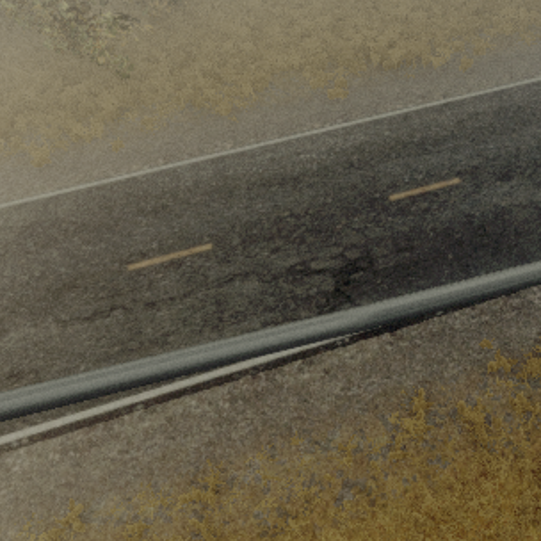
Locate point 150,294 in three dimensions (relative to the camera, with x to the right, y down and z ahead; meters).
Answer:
(-2.94, 0.54, 15.18)

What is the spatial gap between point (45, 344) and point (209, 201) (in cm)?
558

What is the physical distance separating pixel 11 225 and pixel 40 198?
1141 millimetres

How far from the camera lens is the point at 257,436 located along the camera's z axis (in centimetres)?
1299

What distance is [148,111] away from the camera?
65.5 ft

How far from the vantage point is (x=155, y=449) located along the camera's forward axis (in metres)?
13.2

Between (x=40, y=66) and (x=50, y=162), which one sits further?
(x=40, y=66)

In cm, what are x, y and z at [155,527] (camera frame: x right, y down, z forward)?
(-218, 508, 1228)

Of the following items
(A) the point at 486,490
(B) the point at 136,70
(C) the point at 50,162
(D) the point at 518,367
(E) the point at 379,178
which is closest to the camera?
(A) the point at 486,490

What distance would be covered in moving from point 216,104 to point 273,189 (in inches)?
191

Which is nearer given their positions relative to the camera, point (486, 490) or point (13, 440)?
point (486, 490)

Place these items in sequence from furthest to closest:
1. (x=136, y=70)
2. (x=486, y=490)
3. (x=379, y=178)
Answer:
(x=136, y=70)
(x=379, y=178)
(x=486, y=490)

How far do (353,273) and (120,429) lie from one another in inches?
258

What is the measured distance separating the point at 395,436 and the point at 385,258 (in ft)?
15.1

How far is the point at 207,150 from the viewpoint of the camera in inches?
725

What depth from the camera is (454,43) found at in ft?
66.3

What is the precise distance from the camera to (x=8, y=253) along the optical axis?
16.6 metres

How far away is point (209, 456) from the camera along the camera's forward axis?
12909mm

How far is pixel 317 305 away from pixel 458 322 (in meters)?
3.54

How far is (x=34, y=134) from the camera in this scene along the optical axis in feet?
64.5

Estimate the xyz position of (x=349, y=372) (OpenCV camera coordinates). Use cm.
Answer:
(194, 236, 1351)

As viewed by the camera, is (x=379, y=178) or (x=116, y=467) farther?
(x=379, y=178)

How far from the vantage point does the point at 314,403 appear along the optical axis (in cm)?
1323
